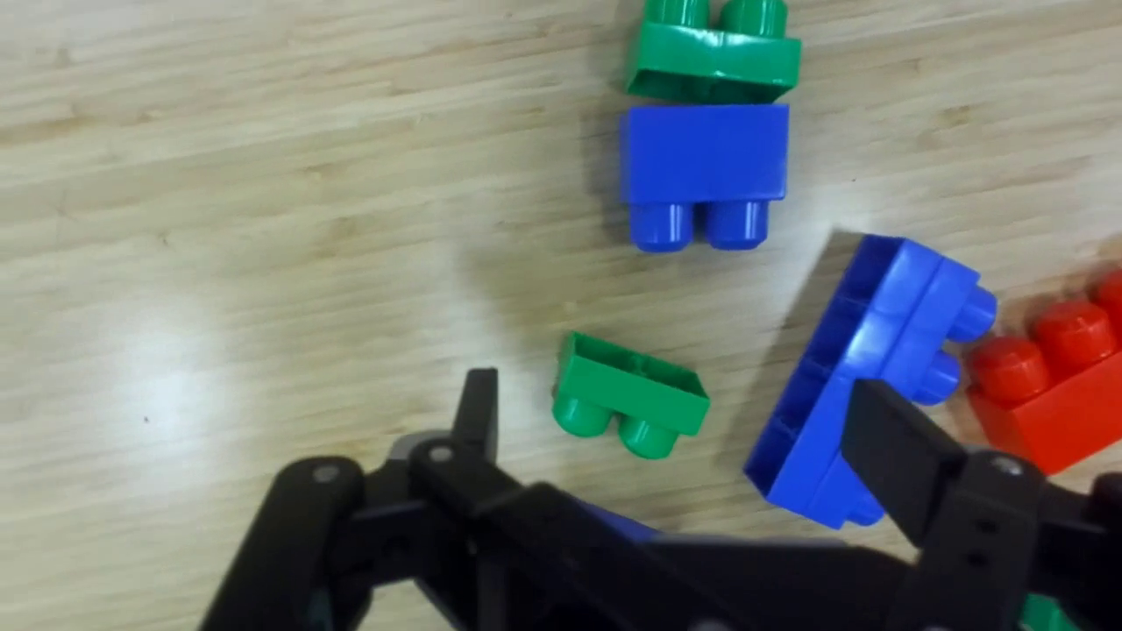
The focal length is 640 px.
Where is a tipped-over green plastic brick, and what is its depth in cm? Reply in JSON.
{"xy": [631, 390], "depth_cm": 26.9}
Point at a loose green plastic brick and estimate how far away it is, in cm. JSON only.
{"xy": [714, 61], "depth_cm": 24.7}
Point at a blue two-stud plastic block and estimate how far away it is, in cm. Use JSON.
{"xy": [706, 158], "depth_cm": 25.5}
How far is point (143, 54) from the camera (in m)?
0.264
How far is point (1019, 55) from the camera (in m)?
0.282
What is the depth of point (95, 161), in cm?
27.1
